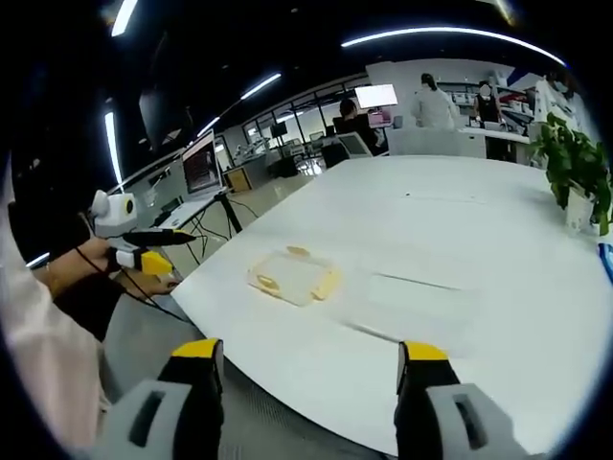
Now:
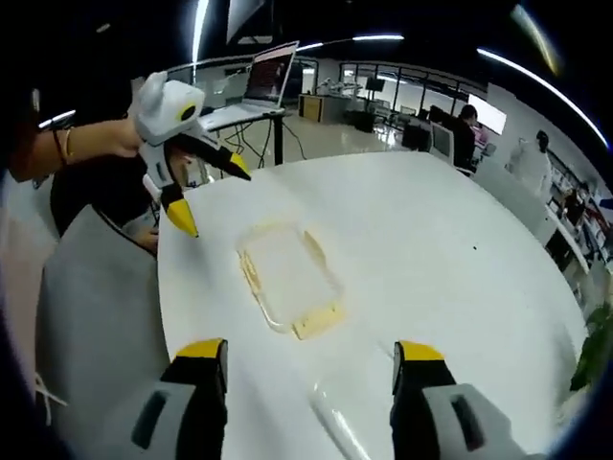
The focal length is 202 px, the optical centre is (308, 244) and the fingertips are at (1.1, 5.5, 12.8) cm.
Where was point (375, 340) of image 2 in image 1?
[369, 272]
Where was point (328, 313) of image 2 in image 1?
[329, 276]
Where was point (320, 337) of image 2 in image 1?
[333, 291]
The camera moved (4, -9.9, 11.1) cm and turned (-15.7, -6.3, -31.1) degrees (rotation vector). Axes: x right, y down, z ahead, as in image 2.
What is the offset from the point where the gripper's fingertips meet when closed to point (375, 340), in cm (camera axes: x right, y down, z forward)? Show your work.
In image 1: (369, 272)
Lens distortion: too large to triangulate
Depth ≈ 21.7 cm
Right of the camera ≈ 8.2 cm
Down from the camera ≈ 11.7 cm
Offset = (right, down, depth) - fingertips = (8.2, 11.7, 21.7) - (1.1, 5.5, 12.8) = (7.1, 6.2, 8.9) cm
Would closing now pinch that exact spot? no
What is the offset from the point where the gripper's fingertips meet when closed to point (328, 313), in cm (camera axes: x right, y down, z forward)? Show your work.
In image 1: (329, 276)
Lens distortion: small
Without the rotation = (329, 276) rotated by (15.7, 6.3, 31.1) degrees = (345, 235)
Shift in y = 235 - 313 = -78 px
Pixels from centre = 235 - 244 = -9 px
Depth = (focal length * move down - pixels from centre * move ahead) / shift = (202 * (-9.9) - (-9) * 11.1) / (-78) = (-1999.8 - (-99.9)) / (-78) = -1899.9 / (-78) = 24.4 cm
Right of the camera ≈ 2.5 cm
Down from the camera ≈ 8.7 cm
Offset = (right, down, depth) - fingertips = (2.5, 8.7, 24.4) - (1.1, 5.5, 12.8) = (1.4, 3.2, 11.6) cm
Would closing now pinch that exact spot? no
